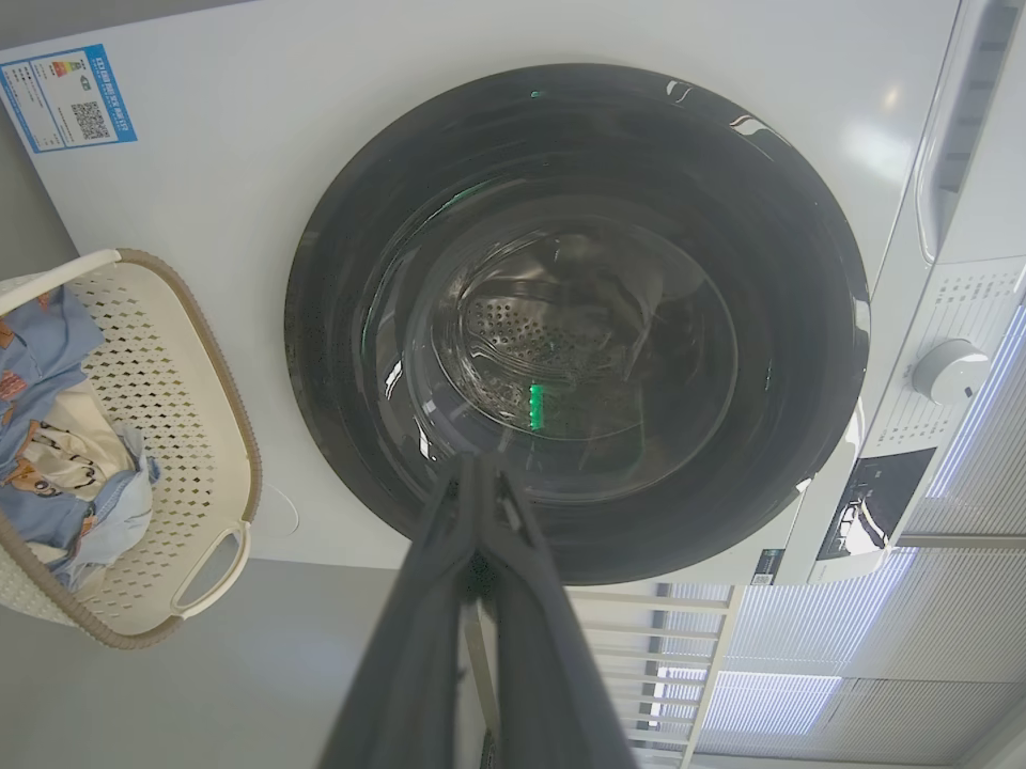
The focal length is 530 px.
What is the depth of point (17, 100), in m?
0.391
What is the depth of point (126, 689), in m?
0.521
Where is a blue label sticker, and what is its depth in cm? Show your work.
Location: (61, 92)
Edges: (56, 53), (74, 147)
Apparent size = √((74 - 56)² + (147 - 53)²) = 96 px
True size ≈ 6.7 cm
Depth = focal length · true size / apparent size = 530 · 6.7 / 96 = 37.0 cm
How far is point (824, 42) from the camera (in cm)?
31.2
